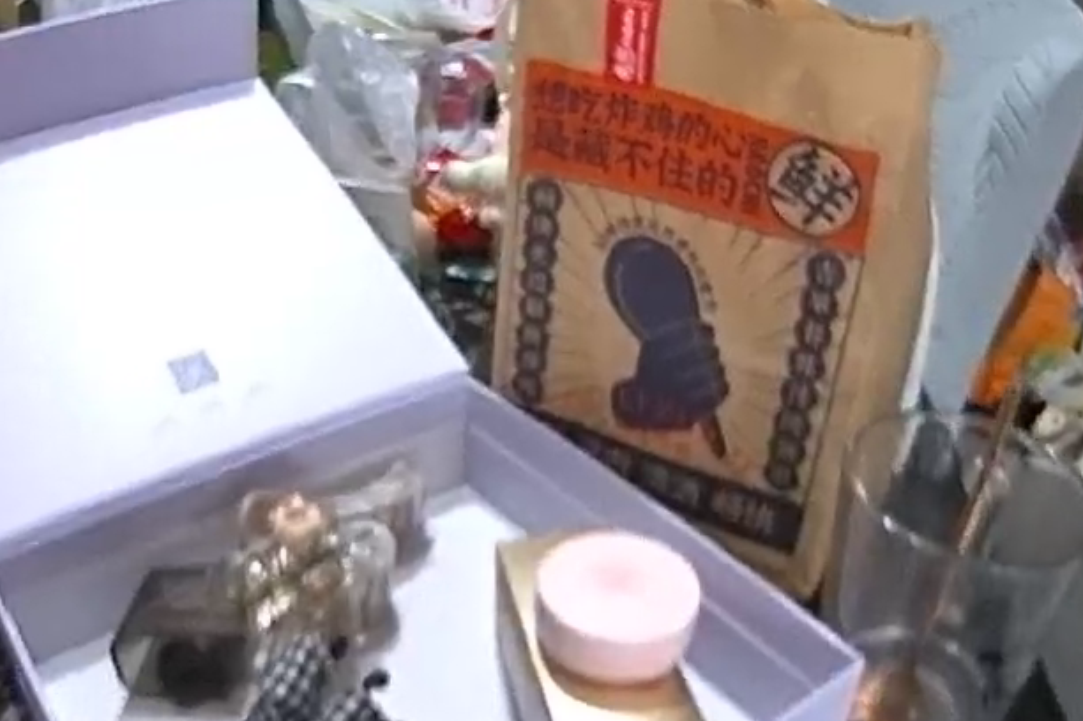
Query: The pink round compact is how far from the camera? Answer in a sentence.
Result: From the viewpoint of this photo, the pink round compact is 0.324 m away.
Query: How wide is the pink round compact where the fingers would close on it? Answer in a sentence.
Result: The span of the pink round compact from edge to edge is 0.049 m.
Query: Estimate the distance between the camera and the lilac box. Answer in a sentence.
Result: The distance from the camera to the lilac box is 0.439 m.
Query: How far apart, point to point, are the lilac box at <142, 311> and the pink round compact at <613, 591>? Answer in a sentence.
Result: The segment joining the lilac box at <142, 311> and the pink round compact at <613, 591> has a length of 0.242 m.
